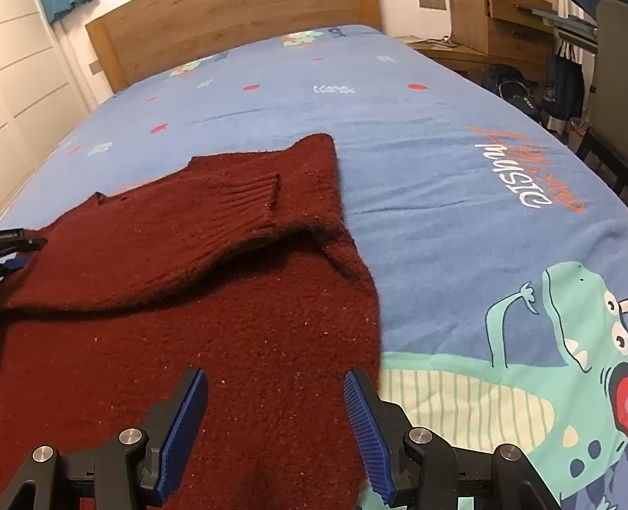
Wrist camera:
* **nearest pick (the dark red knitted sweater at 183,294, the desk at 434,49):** the dark red knitted sweater
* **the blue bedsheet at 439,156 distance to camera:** 36.6 centimeters
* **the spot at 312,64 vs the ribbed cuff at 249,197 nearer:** the ribbed cuff at 249,197
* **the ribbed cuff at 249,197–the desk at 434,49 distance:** 146.4 centimeters
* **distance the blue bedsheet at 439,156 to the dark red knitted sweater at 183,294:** 33.1 centimeters
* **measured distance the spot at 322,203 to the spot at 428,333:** 13.4 centimeters
